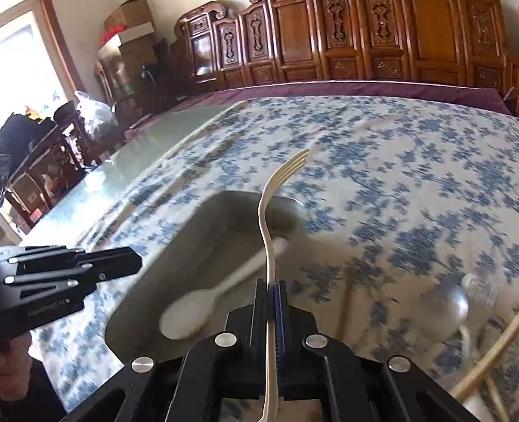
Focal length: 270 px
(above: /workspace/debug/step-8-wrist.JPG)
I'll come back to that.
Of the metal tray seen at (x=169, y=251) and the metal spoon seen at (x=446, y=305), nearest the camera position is the metal spoon.
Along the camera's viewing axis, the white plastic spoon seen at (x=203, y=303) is 0.243 m out.
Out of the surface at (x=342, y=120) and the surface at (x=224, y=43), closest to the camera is the surface at (x=342, y=120).
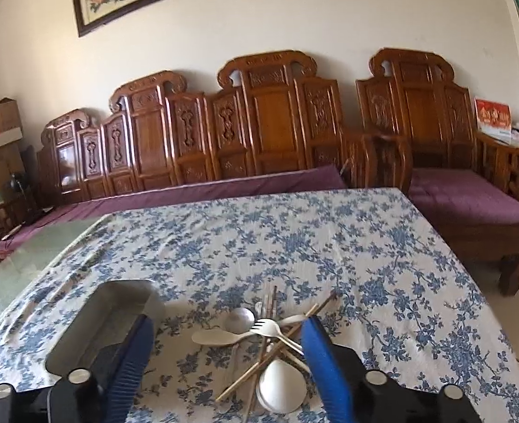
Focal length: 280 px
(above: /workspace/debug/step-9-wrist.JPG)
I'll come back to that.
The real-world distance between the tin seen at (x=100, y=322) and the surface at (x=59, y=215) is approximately 1.445 m.
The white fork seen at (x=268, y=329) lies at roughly 0.332 m from the camera.
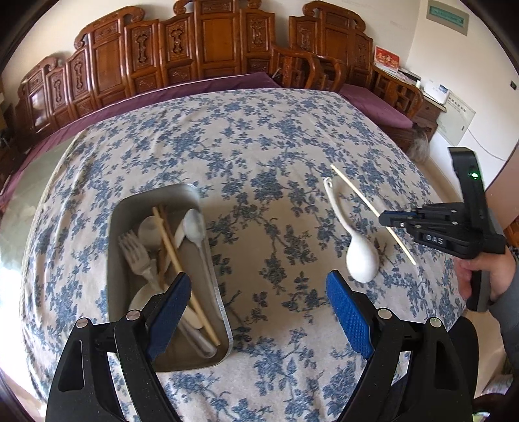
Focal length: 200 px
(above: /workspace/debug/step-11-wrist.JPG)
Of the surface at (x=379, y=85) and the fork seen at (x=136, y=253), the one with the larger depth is the surface at (x=379, y=85).
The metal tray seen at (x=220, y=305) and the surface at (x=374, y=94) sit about 1.539 m from each other.
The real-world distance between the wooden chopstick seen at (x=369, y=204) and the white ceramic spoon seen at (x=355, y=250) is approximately 0.114 m.
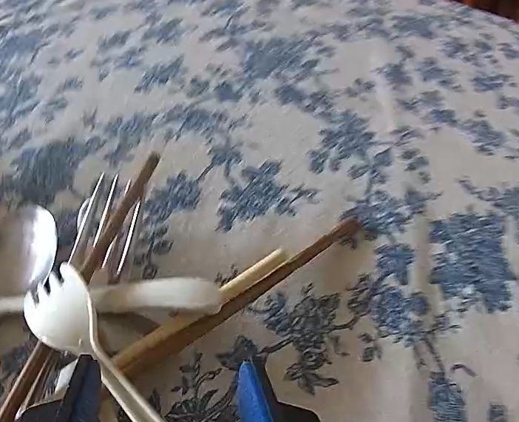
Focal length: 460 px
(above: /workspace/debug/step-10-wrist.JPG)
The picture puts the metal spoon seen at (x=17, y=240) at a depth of 0.188 m.
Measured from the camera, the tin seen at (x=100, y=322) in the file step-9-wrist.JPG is 0.397 m away.
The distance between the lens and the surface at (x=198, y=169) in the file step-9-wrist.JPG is 1.509 m.
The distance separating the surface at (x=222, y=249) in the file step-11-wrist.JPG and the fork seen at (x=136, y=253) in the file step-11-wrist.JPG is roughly 0.113 m.
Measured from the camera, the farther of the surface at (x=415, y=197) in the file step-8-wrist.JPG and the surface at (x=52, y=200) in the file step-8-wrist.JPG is the surface at (x=52, y=200) in the file step-8-wrist.JPG.
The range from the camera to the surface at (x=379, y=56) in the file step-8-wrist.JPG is 0.975 m.
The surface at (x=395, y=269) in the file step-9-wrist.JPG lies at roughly 0.450 m from the camera.
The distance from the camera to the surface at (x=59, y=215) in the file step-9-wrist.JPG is 1.451 m.
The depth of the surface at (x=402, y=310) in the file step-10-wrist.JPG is 0.182 m.
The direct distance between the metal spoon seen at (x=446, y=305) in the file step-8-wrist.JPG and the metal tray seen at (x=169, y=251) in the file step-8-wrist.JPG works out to 0.266 m.
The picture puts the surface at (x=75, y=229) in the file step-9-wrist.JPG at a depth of 0.843 m.
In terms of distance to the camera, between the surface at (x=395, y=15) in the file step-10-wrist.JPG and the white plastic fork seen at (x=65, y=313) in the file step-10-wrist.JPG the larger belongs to the surface at (x=395, y=15) in the file step-10-wrist.JPG.
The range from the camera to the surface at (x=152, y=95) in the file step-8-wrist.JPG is 1.693 m.
